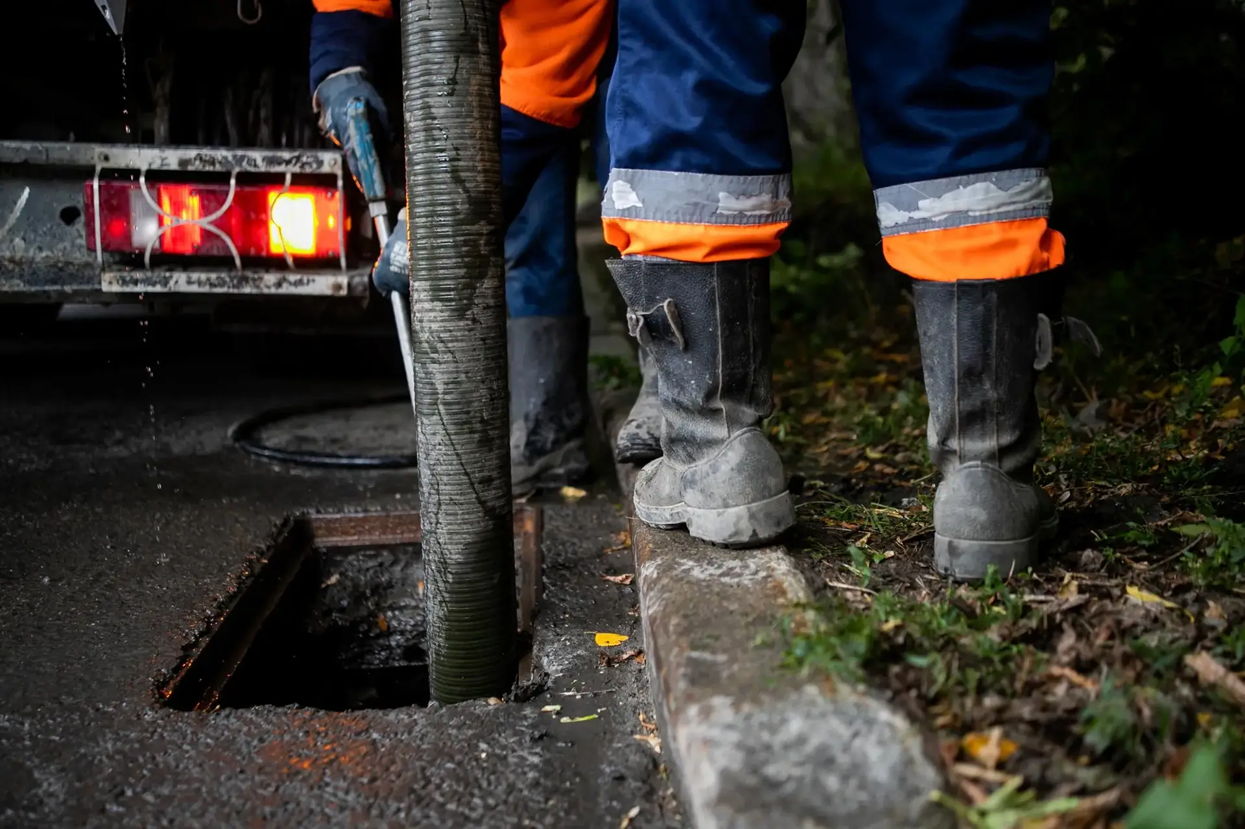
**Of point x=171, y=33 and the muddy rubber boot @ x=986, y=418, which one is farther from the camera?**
Between the muddy rubber boot @ x=986, y=418 and point x=171, y=33, the object deeper in the scene is point x=171, y=33.

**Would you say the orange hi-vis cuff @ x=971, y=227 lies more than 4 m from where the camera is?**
No

